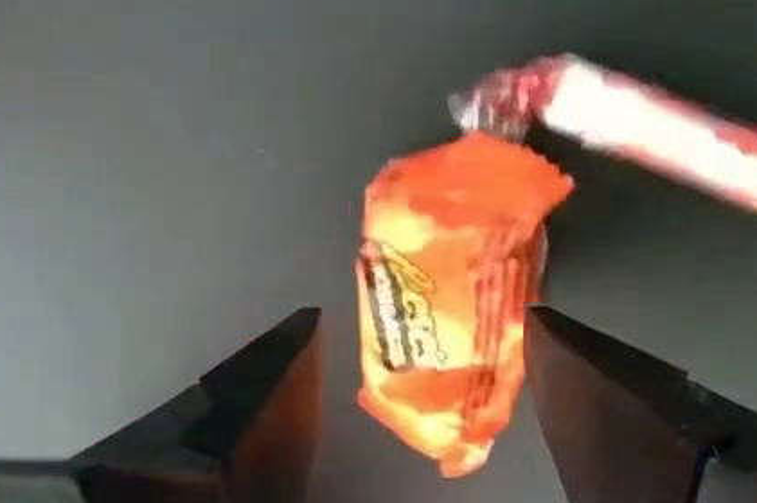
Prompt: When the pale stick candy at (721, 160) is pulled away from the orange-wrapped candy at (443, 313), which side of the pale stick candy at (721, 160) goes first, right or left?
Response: right

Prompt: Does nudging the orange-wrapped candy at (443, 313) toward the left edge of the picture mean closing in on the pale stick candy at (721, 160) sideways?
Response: no

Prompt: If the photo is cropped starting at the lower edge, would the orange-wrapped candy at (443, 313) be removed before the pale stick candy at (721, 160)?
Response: yes

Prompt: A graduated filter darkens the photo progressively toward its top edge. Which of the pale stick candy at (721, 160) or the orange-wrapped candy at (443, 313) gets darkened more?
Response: the pale stick candy

